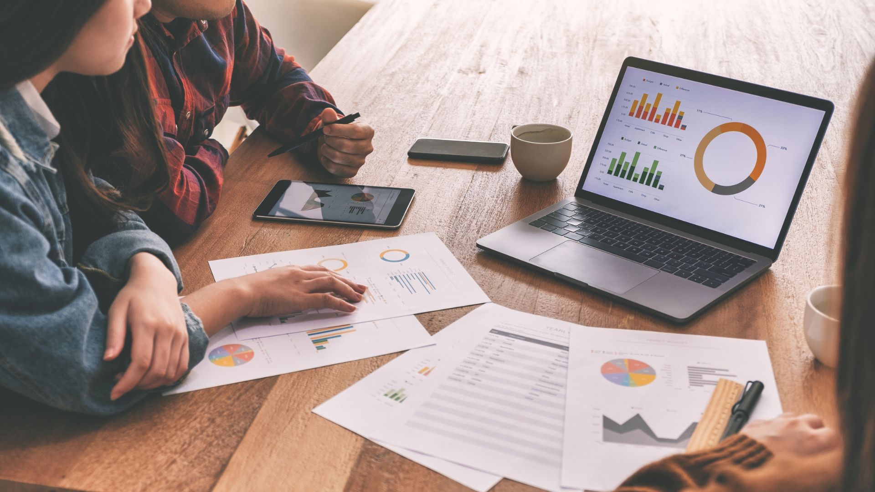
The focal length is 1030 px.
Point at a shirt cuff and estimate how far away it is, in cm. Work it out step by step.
Pixel: (193, 345)
Opposite edges: (175, 387), (198, 318)
Apparent span = √((198 - 175)² + (387 - 318)²) = 73 px
Physical span ≈ 6.8 cm
Depth = focal length · physical span / apparent span = 1030 · 6.8 / 73 = 95.9 cm
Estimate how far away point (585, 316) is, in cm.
103.8
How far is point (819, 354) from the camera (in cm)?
96.1
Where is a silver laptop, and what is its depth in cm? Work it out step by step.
Pixel: (676, 192)
Opposite edges: (543, 270), (823, 100)
Apparent span = √((823 - 543)² + (270 - 100)²) = 328 px
Physical span ≈ 36.2 cm
Depth = focal length · physical span / apparent span = 1030 · 36.2 / 328 = 113.7 cm
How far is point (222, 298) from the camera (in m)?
1.01
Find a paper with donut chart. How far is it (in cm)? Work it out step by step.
Pixel: (369, 266)
Opposite edges: (217, 279), (466, 274)
Apparent span = √((466 - 217)² + (279 - 274)²) = 249 px
Physical span ≈ 26.9 cm
Depth = focal length · physical span / apparent span = 1030 · 26.9 / 249 = 111.3 cm
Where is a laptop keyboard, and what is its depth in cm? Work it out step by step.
Pixel: (643, 243)
Opposite edges: (529, 222), (741, 271)
Apparent span = √((741 - 529)² + (271 - 222)²) = 218 px
Physical span ≈ 24.1 cm
Depth = focal length · physical span / apparent span = 1030 · 24.1 / 218 = 113.9 cm
